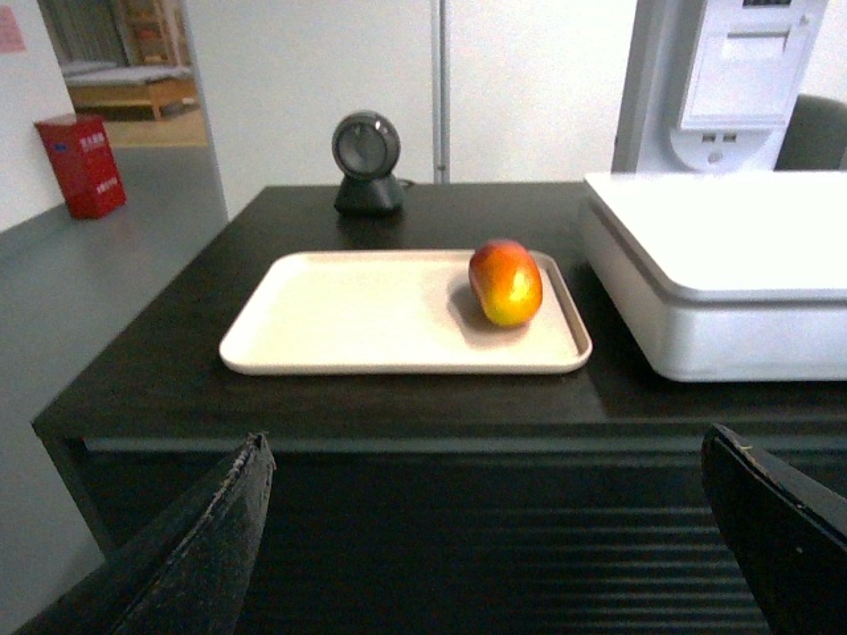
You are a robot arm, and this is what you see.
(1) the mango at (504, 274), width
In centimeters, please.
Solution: 5.9 centimeters
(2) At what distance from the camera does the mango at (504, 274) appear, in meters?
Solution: 0.457 meters
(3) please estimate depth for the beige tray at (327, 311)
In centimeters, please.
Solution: 50.7 centimeters
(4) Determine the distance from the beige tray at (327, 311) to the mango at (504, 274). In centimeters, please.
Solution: 17.2 centimeters
